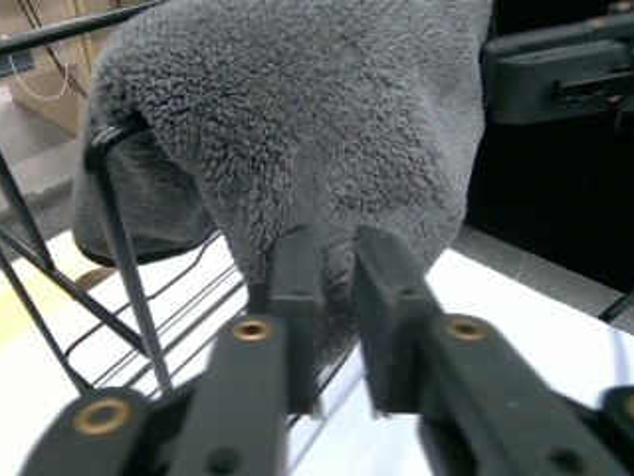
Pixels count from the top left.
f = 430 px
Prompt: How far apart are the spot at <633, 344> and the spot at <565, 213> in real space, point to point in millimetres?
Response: 823

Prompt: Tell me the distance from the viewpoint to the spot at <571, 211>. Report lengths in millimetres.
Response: 1117

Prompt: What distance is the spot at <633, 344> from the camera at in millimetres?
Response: 401

